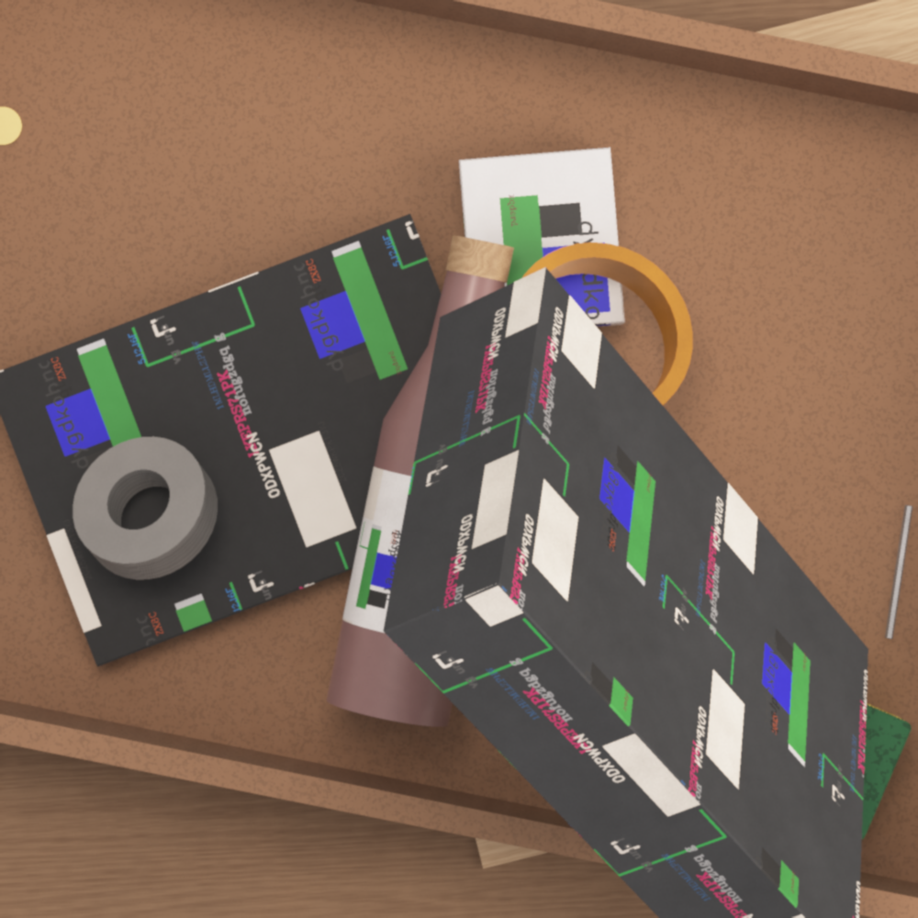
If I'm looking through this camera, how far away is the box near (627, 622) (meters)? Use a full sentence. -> Seen from the camera, the box near (627, 622) lies at a depth of 1.39 m.
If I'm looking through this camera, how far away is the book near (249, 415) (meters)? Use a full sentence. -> Seen from the camera, the book near (249, 415) lies at a depth of 1.64 m.
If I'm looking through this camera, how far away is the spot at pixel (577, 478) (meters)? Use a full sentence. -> Seen from the camera, the spot at pixel (577, 478) lies at a depth of 1.40 m.
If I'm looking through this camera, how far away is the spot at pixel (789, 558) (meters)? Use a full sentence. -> Seen from the camera, the spot at pixel (789, 558) lies at a depth of 1.55 m.
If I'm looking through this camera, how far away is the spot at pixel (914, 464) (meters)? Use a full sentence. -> Seen from the camera, the spot at pixel (914, 464) lies at a depth of 1.65 m.
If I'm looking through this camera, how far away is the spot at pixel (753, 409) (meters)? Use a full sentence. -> Seen from the camera, the spot at pixel (753, 409) lies at a depth of 1.65 m.
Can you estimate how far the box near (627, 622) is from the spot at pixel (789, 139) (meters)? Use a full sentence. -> Between the spot at pixel (789, 139) and the box near (627, 622), the distance is 0.36 m.
